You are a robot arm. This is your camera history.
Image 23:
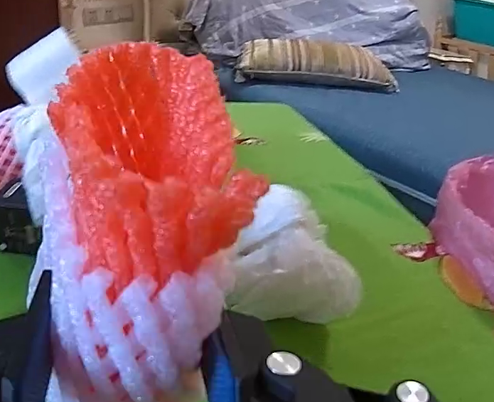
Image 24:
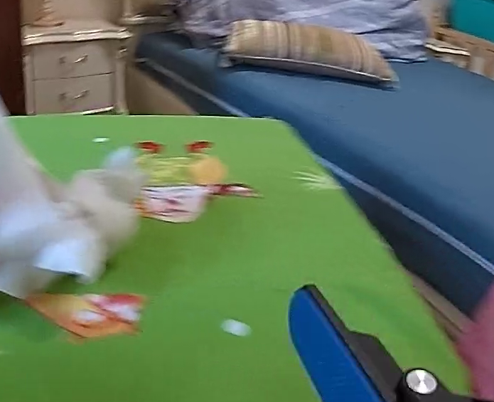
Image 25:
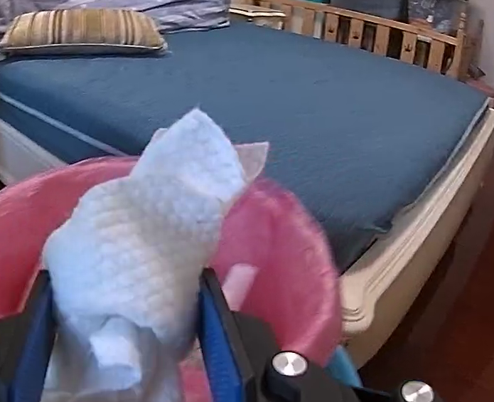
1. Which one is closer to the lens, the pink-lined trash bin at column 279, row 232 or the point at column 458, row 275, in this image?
the pink-lined trash bin at column 279, row 232
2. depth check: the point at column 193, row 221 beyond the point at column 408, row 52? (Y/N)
N
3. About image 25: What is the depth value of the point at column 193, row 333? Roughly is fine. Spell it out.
eleven centimetres
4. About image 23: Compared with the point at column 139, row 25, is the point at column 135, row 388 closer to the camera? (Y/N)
Y
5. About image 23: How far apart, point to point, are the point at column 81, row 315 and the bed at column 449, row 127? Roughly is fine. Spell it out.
one hundred seventeen centimetres
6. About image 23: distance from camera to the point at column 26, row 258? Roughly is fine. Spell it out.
twenty-five centimetres
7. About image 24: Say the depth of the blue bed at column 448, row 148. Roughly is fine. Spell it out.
ninety-two centimetres
